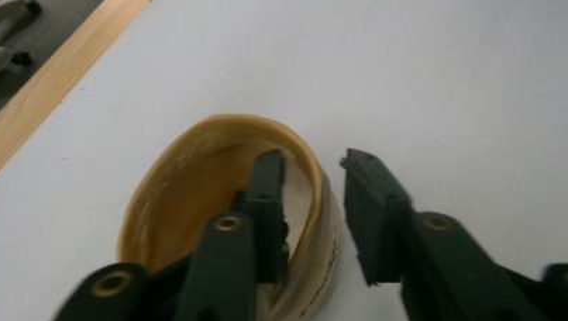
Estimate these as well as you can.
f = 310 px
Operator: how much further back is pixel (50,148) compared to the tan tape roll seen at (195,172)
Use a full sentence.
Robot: The depth gap between the tan tape roll seen at (195,172) and the farther pixel (50,148) is 0.128 metres.
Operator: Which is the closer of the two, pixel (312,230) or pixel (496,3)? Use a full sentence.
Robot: Comparing pixel (312,230) and pixel (496,3), the smaller distance from the camera belongs to pixel (312,230).
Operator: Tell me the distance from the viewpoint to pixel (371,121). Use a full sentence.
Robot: From where the picture was taken, pixel (371,121) is about 0.186 metres away.
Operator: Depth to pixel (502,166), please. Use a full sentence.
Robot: Pixel (502,166) appears at a camera distance of 0.159 metres.
